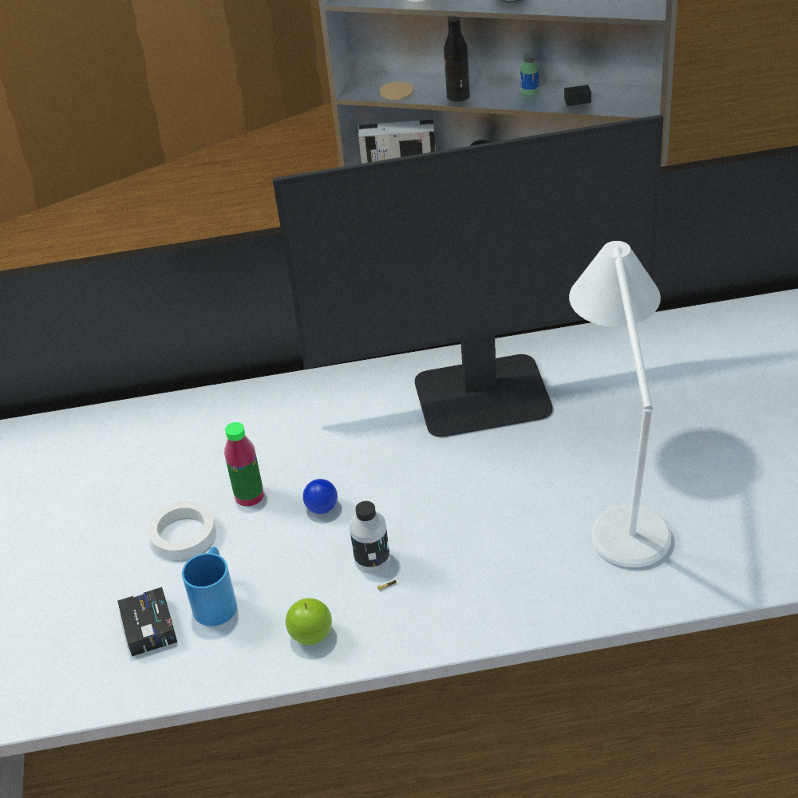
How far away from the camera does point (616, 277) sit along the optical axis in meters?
1.967

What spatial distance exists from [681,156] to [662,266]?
5.972ft

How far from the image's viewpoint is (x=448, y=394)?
237.7 cm

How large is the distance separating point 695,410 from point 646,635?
48.0cm

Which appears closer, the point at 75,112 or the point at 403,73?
the point at 403,73

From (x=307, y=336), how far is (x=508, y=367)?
401 mm

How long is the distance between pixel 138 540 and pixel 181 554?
9.2cm

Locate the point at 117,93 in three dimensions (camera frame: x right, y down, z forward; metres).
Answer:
(-0.863, -0.936, 4.161)

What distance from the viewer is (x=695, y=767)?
261.0 centimetres

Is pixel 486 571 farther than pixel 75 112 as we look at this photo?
No

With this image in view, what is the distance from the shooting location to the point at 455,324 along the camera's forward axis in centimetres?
225.7

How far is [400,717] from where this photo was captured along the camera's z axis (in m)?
2.746

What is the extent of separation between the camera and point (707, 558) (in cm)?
207.1

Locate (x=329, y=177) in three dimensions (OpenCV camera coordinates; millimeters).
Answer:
(-103, -331, 2028)

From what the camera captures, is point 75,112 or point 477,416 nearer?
point 477,416

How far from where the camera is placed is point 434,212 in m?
2.102

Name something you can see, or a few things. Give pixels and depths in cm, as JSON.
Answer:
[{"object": "ball", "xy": [320, 495], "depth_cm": 216.5}, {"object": "bottle", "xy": [369, 539], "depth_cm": 204.8}]

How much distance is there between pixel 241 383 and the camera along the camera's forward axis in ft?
8.067
